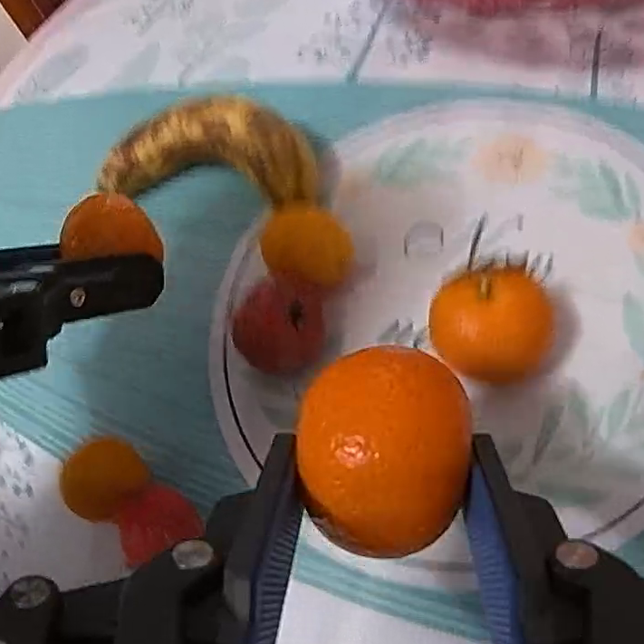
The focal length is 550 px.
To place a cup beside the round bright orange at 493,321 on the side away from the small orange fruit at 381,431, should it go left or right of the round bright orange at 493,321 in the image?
right
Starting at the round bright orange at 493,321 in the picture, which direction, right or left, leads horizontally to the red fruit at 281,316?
left
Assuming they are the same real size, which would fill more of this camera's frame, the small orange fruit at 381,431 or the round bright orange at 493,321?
the small orange fruit
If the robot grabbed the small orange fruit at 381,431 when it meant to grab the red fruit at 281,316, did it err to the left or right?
right
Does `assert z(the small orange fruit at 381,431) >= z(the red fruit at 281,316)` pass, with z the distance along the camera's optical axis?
no
